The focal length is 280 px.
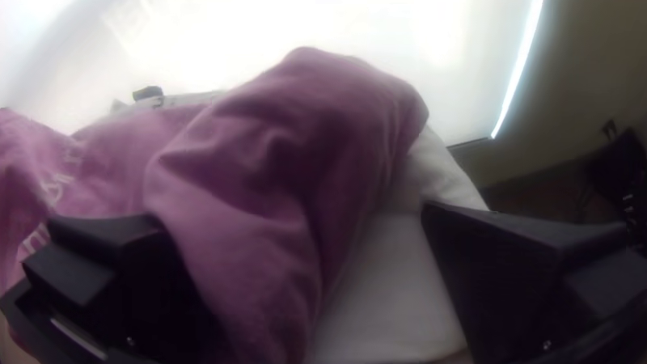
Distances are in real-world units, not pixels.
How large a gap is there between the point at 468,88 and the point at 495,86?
0.060 metres

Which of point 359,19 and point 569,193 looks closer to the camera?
point 359,19

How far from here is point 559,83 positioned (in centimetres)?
39.3

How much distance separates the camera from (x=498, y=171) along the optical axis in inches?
28.38

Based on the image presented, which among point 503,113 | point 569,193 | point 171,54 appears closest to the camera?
point 171,54

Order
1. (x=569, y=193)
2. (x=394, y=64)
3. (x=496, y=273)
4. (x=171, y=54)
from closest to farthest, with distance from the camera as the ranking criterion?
(x=496, y=273)
(x=171, y=54)
(x=394, y=64)
(x=569, y=193)

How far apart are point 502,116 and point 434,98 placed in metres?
0.200

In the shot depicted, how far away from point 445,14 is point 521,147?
0.520m

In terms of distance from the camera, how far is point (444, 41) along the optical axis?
322 mm

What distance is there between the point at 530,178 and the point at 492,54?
72.1 centimetres

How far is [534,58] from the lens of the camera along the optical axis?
0.341m

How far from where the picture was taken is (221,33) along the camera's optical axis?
11.37 inches

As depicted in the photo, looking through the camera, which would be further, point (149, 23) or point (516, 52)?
point (516, 52)

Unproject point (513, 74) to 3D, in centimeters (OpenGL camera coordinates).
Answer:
(33.3, 17.8, -37.6)

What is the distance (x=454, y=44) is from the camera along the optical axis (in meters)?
0.325

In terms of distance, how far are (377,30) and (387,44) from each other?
0.028 metres

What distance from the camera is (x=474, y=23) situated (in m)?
0.292

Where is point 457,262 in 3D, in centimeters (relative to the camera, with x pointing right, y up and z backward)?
(4.1, -2.7, -7.8)

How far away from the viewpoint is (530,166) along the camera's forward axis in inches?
28.61

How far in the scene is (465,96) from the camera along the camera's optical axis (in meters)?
0.424

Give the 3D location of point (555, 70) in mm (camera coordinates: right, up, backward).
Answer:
(442, 192, -360)

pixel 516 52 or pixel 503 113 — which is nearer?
pixel 516 52

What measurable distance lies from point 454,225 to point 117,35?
419 millimetres
